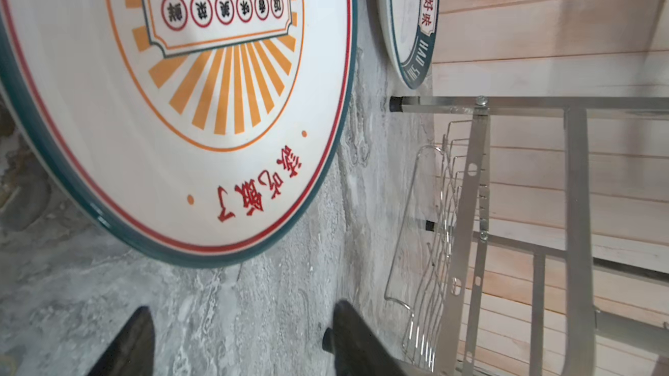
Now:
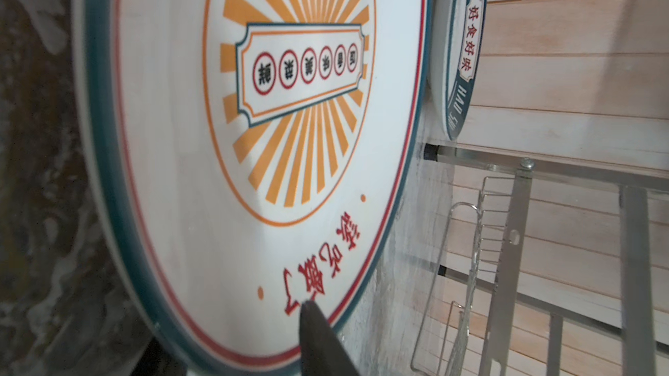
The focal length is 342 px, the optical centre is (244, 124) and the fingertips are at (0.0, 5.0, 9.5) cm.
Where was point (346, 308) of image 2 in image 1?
[287, 222]
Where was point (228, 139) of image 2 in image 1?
[143, 66]
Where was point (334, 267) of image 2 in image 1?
[274, 190]
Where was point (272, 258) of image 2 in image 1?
[204, 175]
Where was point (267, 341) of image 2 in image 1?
[198, 235]
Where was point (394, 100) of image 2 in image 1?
[327, 44]
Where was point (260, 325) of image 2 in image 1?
[191, 223]
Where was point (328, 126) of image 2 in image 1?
[256, 66]
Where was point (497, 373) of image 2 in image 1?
[458, 289]
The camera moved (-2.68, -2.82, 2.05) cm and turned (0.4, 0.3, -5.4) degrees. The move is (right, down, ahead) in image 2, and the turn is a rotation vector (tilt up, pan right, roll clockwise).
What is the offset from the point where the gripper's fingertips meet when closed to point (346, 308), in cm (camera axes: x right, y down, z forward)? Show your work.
Same point in image 1: (287, 222)
Lens distortion: small
Without the rotation = (287, 222) rotated by (-0.4, -0.3, 5.4) degrees = (276, 228)
Parallax in y = 228 - 308 = -80 px
Pixels from centre = 228 - 124 = 104 px
Depth = (focal length * move down - pixels from centre * move ahead) / parallax = (342 * (-2.82) - 104 * 2.05) / (-80) = (-964.44 - 213.2) / (-80) = -1177.64 / (-80) = 14.7 cm
Right of the camera: about 4.4 cm
Down from the camera: about 7.4 cm
From the fingertips = (right, down, depth) - fingertips = (4.4, 7.4, 14.7) - (0.0, 5.0, 9.5) = (4.4, 2.4, 5.2) cm
Is that point where the fingertips would close? no
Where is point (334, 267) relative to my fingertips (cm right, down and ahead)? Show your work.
Same point in image 1: (274, 190)
Lens distortion: small
Without the rotation = (274, 190) rotated by (-0.4, -0.3, 5.4) degrees = (266, 195)
Parallax in y = 195 - 267 = -72 px
Pixels from centre = 195 - 124 = 71 px
Depth = (focal length * move down - pixels from centre * move ahead) / parallax = (342 * (-2.82) - 71 * 2.05) / (-72) = (-964.44 - 145.55) / (-72) = -1109.99 / (-72) = 15.4 cm
Right of the camera: about 4.1 cm
Down from the camera: about 6.0 cm
From the fingertips = (right, down, depth) - fingertips = (4.1, 6.0, 15.4) - (0.0, 5.0, 9.5) = (4.1, 1.0, 5.9) cm
Is that point where the fingertips would close? no
